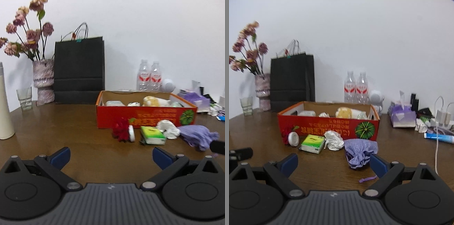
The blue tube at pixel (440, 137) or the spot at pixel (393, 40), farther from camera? spot at pixel (393, 40)
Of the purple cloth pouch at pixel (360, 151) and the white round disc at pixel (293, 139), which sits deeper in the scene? white round disc
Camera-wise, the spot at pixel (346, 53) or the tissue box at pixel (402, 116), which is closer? tissue box at pixel (402, 116)
